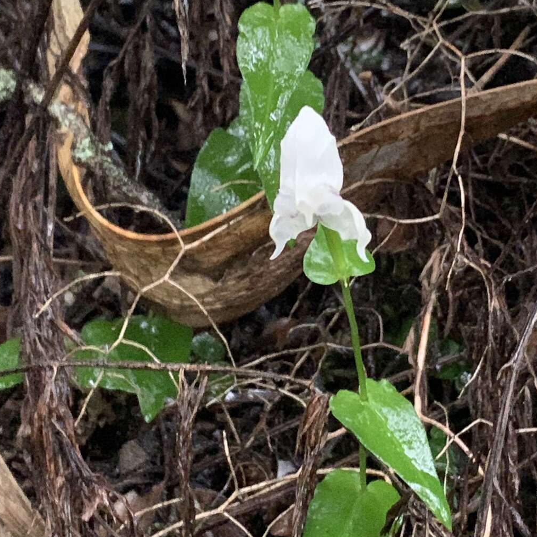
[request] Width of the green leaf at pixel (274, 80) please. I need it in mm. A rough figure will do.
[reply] 18 millimeters.
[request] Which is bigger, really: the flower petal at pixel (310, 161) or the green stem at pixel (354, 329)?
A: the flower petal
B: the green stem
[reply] B
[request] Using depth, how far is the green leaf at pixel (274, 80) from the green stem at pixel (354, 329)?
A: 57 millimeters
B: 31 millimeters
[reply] A
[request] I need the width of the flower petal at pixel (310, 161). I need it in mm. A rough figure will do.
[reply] 11 millimeters.
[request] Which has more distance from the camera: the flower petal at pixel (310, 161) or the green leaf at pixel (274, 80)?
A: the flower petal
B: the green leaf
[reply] B
